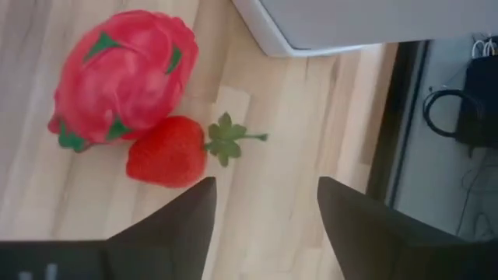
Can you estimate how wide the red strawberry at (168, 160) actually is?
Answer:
1.5 in.
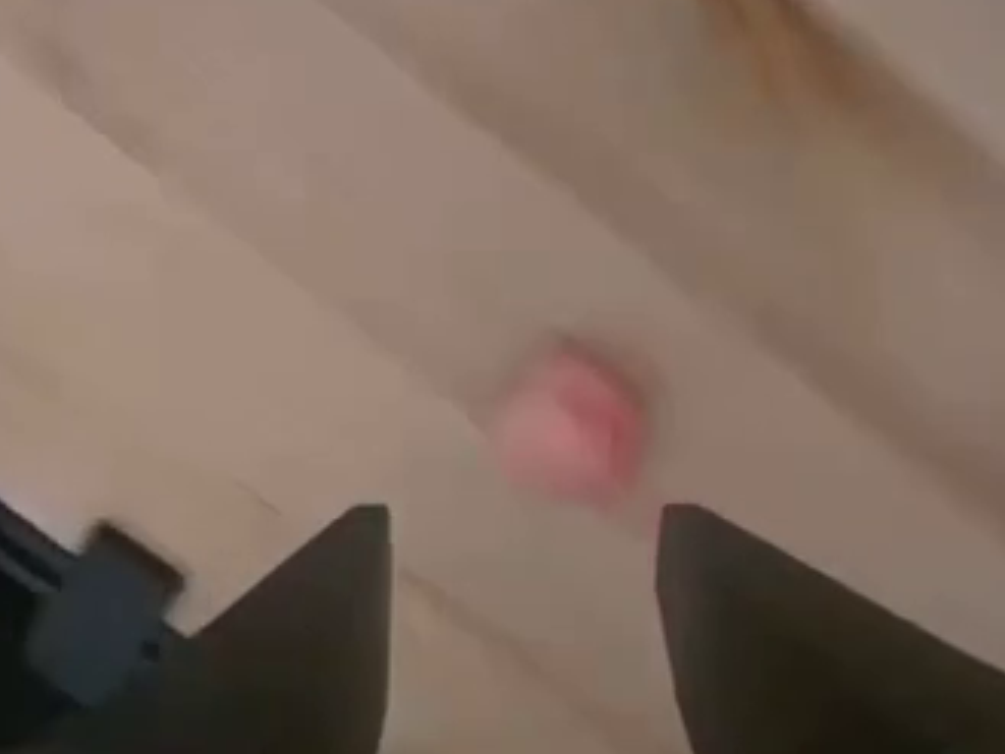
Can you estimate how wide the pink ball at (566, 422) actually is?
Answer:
1.1 in.
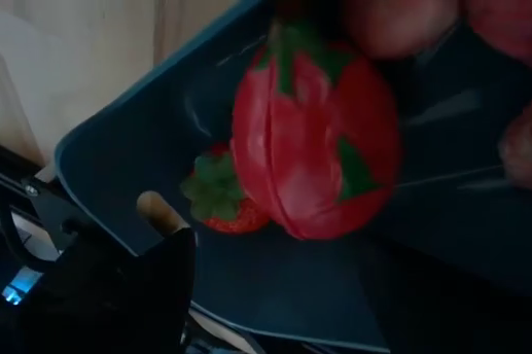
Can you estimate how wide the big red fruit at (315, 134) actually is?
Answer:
1.8 in.
